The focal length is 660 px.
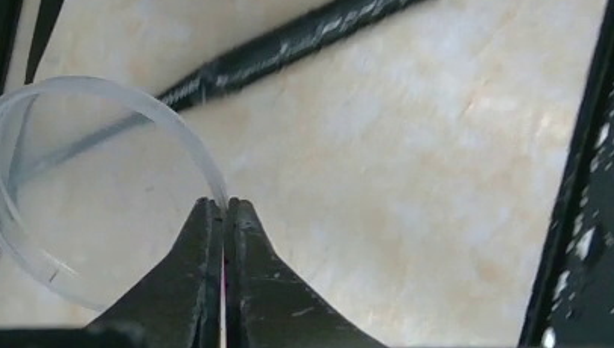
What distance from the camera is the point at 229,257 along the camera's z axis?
0.110 meters

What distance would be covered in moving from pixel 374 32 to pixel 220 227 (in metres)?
0.300

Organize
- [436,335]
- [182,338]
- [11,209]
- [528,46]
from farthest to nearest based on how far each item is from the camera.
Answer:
[528,46] → [436,335] → [11,209] → [182,338]

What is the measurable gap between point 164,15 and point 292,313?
0.335 meters

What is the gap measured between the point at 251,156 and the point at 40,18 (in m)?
0.154

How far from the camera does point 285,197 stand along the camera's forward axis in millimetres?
387

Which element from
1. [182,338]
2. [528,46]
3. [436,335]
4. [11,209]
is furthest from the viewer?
[528,46]

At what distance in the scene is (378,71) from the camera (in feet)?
1.319

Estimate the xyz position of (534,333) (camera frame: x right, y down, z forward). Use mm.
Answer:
(128, 90, 397)

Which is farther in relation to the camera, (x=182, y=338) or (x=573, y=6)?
(x=573, y=6)

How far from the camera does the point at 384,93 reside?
15.79 inches

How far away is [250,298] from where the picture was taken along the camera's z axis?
9.1 centimetres

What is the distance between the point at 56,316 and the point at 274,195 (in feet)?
0.468

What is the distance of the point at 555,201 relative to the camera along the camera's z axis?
0.408m

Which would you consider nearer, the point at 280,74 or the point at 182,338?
the point at 182,338

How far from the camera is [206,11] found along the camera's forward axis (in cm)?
39.2

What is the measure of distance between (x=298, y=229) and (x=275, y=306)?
298 mm

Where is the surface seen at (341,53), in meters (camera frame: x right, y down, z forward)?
(0.020, -0.073, 0.400)

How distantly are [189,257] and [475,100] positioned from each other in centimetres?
33.0

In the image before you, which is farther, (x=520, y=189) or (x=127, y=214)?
(x=520, y=189)

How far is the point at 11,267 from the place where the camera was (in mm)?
360

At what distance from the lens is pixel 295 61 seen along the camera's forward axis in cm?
37.9

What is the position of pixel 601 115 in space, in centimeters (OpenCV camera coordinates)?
(17.6, -3.6, 41.7)
